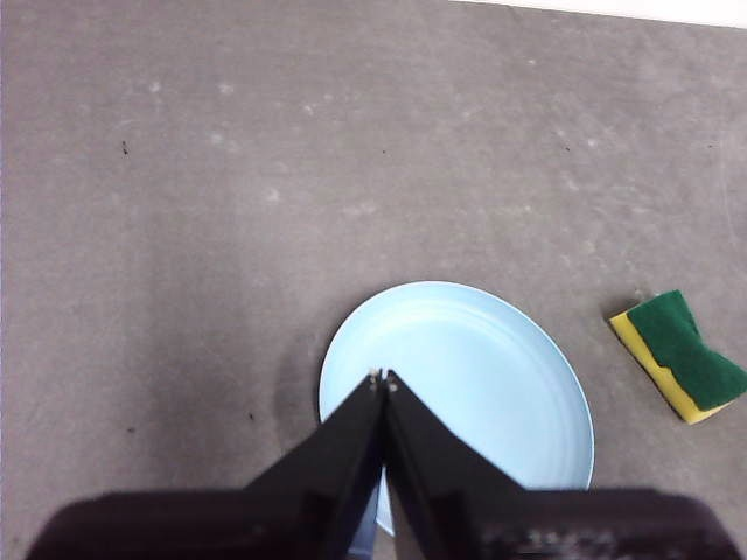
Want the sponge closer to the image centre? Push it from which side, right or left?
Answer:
right
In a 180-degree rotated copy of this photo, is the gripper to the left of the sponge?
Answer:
no
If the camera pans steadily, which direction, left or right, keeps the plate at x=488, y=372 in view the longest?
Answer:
right
